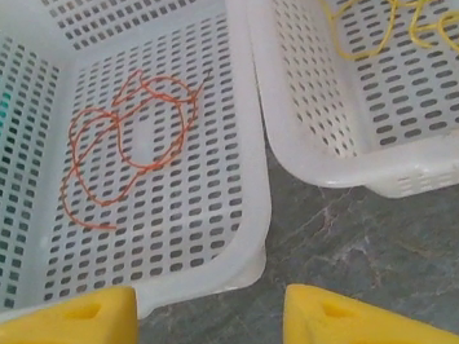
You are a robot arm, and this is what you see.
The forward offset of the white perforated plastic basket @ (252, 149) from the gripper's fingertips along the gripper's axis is 14.8 centimeters.
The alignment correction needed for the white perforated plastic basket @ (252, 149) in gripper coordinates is 2.1 centimeters right and 5.0 centimeters down.
